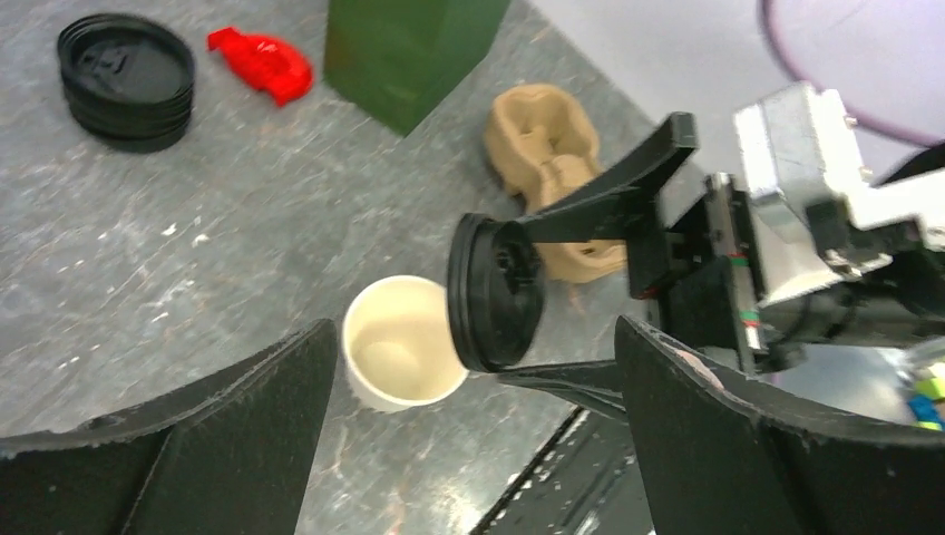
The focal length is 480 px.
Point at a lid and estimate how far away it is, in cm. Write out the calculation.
Location: (494, 268)
Edges: (495, 221), (495, 371)
Apparent size = 371 - 221 = 150 px
True size ≈ 7.5 cm
Distance = focal length · true size / apparent size = 480 · 7.5 / 150 = 24.0 cm
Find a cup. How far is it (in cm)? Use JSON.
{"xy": [408, 372], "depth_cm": 40.3}
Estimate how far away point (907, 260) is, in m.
0.189
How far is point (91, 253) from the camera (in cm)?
37.5
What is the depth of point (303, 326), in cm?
40.6
